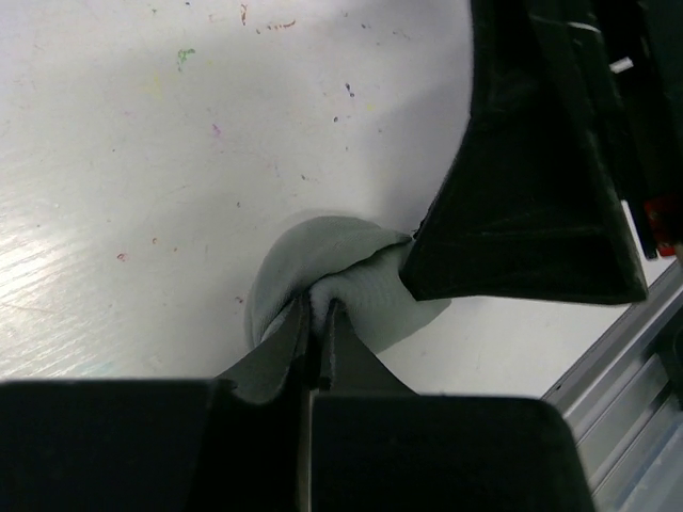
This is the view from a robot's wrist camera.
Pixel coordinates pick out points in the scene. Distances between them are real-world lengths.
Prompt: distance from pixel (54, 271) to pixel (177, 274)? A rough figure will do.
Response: 4 centimeters.

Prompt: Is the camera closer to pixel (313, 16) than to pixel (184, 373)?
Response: No.

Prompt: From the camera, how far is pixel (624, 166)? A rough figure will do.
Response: 10 centimeters.

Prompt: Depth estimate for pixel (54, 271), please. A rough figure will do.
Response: 13 centimeters.

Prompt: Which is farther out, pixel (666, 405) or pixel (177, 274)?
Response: Pixel (666, 405).

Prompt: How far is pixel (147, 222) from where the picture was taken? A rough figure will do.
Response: 15 centimeters.

